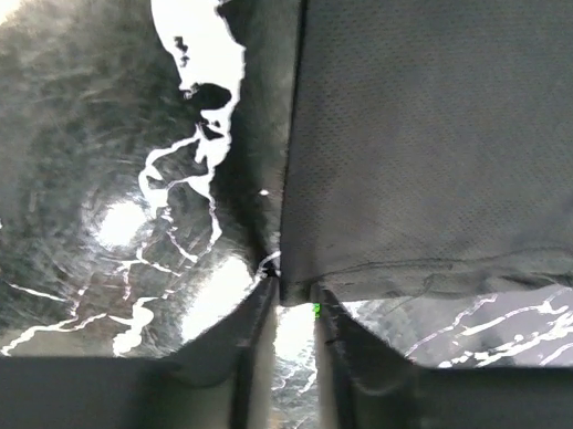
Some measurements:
How far is the black cloth at (464, 122) to the point at (308, 221) (centimeters)? Tell me briefly.
5.1 cm or so.

Please compute the straight-line distance between the point at (185, 136) and the point at (377, 188). Use centimeters. Answer in a sentence.
The distance is about 5.6 cm.

Looking at this photo, is the point at (85, 333) or the point at (377, 188) farther from where the picture was taken? Answer in a sentence.
The point at (85, 333) is deeper.

I need to know: is the point at (185, 136) nearer the camera than the point at (308, 221) is? (Y/N)
Y

